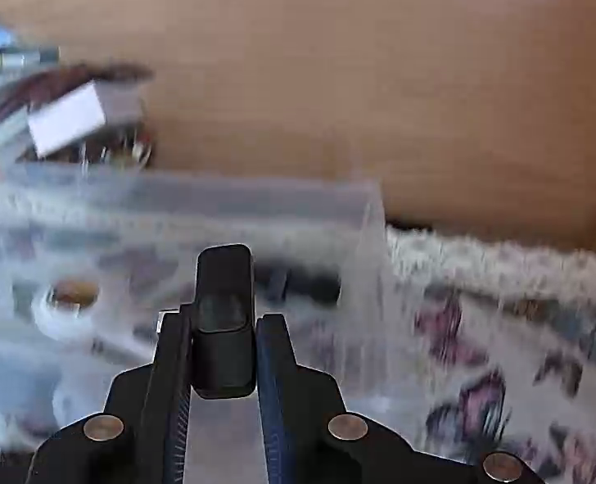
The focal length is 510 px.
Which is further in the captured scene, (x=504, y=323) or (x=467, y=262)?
(x=467, y=262)

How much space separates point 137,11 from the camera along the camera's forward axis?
14.54 inches

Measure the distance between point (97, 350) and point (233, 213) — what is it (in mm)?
141

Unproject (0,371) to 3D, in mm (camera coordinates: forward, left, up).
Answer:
(255, 172, -80)

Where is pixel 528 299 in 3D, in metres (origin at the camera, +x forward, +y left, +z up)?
(0.332, -0.165, -0.042)

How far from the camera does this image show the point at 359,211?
322mm

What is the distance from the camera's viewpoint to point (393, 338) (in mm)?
209

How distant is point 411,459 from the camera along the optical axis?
74 millimetres

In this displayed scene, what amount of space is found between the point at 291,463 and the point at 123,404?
0.106 ft

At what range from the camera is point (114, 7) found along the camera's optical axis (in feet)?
1.212

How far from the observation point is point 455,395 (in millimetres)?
270

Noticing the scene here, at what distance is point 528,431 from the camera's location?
0.246m

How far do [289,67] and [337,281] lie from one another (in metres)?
0.172

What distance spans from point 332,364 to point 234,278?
166 mm

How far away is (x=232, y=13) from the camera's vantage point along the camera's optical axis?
0.360m

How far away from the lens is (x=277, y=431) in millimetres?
84

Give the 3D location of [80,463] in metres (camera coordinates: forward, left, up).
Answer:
(0.065, 0.031, -0.034)

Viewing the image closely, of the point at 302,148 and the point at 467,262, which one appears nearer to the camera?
the point at 467,262

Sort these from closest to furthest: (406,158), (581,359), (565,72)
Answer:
1. (581,359)
2. (565,72)
3. (406,158)

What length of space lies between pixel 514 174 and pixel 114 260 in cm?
32.5

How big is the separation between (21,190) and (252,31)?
0.716ft

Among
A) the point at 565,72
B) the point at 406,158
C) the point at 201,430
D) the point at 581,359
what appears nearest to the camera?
the point at 201,430

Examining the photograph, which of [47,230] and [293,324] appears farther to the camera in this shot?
[47,230]
